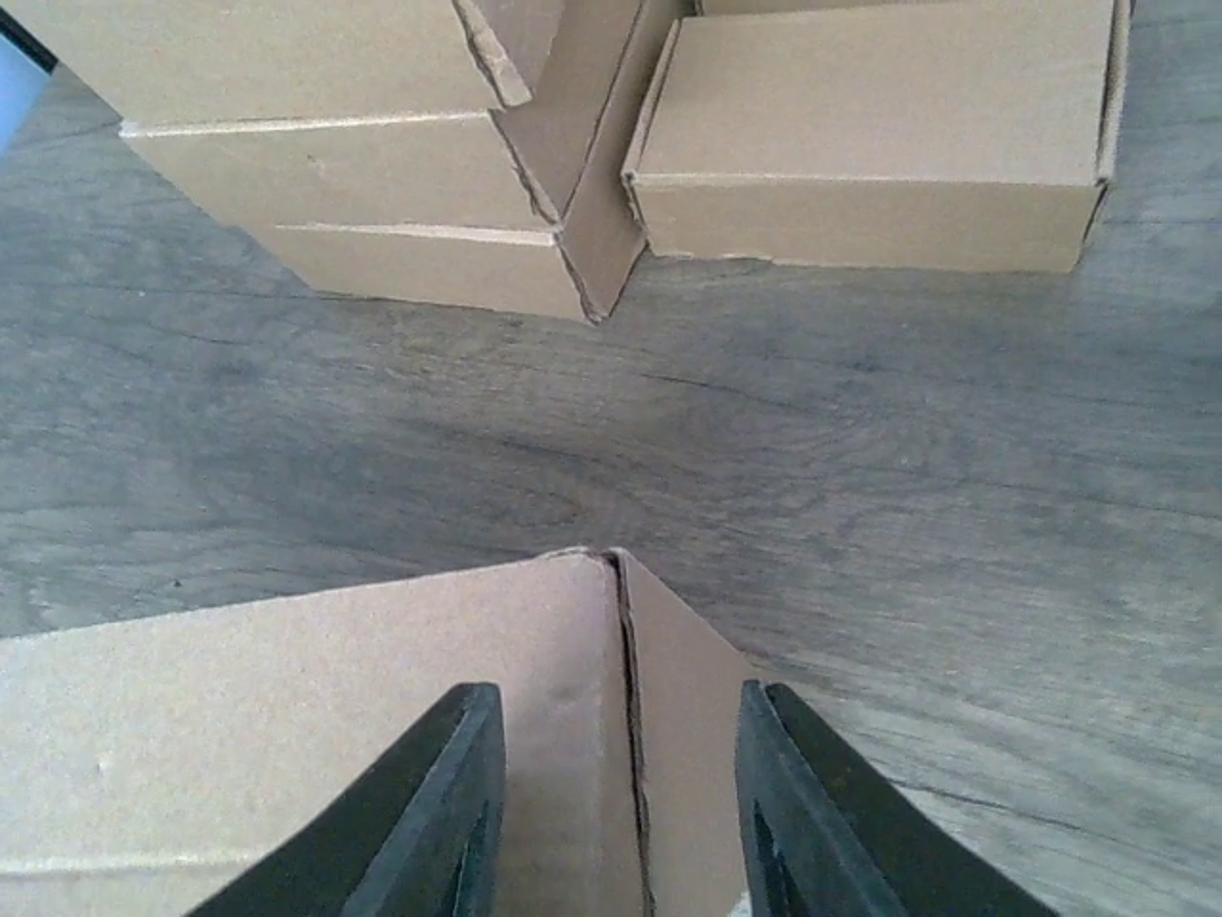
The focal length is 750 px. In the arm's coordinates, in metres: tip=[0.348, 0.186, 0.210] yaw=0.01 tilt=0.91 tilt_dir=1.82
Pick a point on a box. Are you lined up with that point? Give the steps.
Box: pixel (898, 134)
Going straight down, the gripper lands at: (637, 733)
Offset right in the image ≈ 0.071 m
Offset up in the image ≈ 0.225 m
Image right, in the arm's axes = (cos(yaw), sin(yaw)) = (cos(0.01), sin(0.01)) = (1.000, 0.010)
Image up, in the arm's axes = (-sin(yaw), cos(yaw)) = (-0.010, 1.000)
Move = offset right · image right + offset up · image up = 0.071 · (1.000, 0.010) + 0.225 · (-0.010, 1.000) = (0.069, 0.226) m
New position = tip + move = (0.348, 0.186) + (0.069, 0.226) = (0.417, 0.412) m
Length of the move = √(0.069² + 0.226²) = 0.236 m
Lined up (within 0.02 m)? 0.236 ≥ 0.02, so no
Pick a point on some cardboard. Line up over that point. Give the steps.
Cardboard: pixel (184, 58)
Going straight down, the gripper lands at: (637, 733)
Offset right in the image ≈ -0.171 m
Offset up in the image ≈ 0.230 m
Image right, in the arm's axes = (cos(yaw), sin(yaw)) = (cos(0.01), sin(0.01)) = (1.000, 0.010)
Image up, in the arm's axes = (-sin(yaw), cos(yaw)) = (-0.010, 1.000)
Move = offset right · image right + offset up · image up = -0.171 · (1.000, 0.010) + 0.230 · (-0.010, 1.000) = (-0.173, 0.228) m
New position = tip + move = (0.348, 0.186) + (-0.173, 0.228) = (0.175, 0.414) m
Length of the move = √((-0.173)² + 0.228²) = 0.286 m
Lined up already (within 0.02 m)? 0.286 ≥ 0.02, so no
